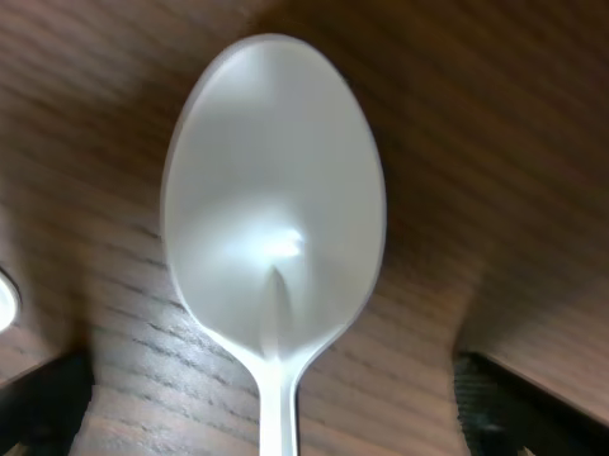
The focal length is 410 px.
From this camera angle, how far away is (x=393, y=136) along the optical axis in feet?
0.252

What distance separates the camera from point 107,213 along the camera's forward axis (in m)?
0.075

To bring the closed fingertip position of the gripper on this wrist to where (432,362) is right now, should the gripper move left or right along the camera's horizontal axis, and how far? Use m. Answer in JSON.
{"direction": "right", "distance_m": 0.040}

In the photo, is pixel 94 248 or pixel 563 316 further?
pixel 563 316

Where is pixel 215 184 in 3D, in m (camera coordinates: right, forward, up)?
(-0.016, 0.072, 0.008)

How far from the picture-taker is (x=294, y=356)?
0.269ft

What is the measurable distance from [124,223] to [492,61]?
0.238 ft

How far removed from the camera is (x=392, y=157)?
78 mm

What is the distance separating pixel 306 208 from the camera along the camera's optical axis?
76 millimetres

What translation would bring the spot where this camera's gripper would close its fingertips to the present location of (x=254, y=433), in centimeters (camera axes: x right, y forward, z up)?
(-0.3, 1.1, -2.0)

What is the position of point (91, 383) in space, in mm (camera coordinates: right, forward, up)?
(-50, 92, -37)

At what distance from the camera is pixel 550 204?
3.44 inches

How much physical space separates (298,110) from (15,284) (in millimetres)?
67

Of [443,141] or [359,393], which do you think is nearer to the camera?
[443,141]

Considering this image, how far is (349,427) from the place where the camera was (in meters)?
0.109

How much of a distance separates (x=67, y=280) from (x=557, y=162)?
10.0 centimetres

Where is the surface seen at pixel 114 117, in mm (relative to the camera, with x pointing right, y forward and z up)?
(-33, 68, 19)

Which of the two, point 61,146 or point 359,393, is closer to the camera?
point 61,146

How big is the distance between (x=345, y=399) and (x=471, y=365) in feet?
0.105

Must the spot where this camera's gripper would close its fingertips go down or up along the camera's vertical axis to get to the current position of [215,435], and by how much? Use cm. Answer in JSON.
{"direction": "down", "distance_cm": 2.0}

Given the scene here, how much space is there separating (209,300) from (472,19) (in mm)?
68

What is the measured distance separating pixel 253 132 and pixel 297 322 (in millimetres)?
38

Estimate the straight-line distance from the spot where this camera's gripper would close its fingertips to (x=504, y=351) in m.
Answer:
0.059

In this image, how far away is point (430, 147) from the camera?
7.9 centimetres

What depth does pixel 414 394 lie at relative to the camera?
0.349 feet
